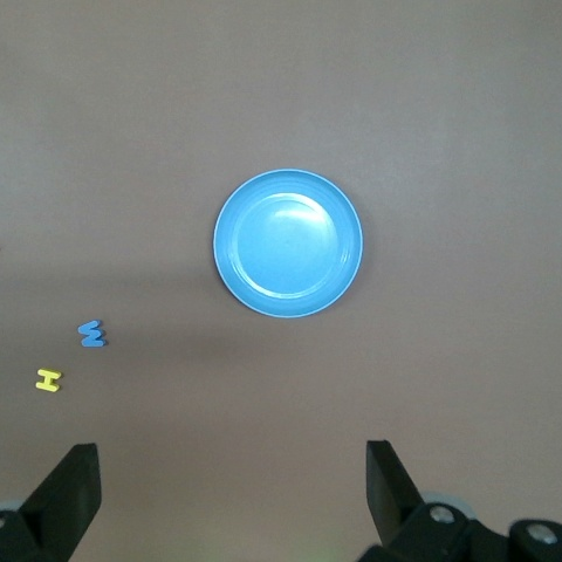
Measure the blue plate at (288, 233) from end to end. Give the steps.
Actual size ≈ 19.6 cm
Opposite edges: (214, 244), (362, 244)
Size in the image = 362 − 214 = 148 px
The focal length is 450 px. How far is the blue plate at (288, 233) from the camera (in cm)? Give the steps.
Depth = focal length × actual size / size in the image = 450 × 19.6 / 148 = 59.6 cm
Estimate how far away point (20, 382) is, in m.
0.672
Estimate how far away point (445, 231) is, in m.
0.613
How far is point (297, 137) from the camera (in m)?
0.605
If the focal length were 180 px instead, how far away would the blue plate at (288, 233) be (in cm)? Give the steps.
Depth = focal length × actual size / size in the image = 180 × 19.6 / 148 = 23.8 cm
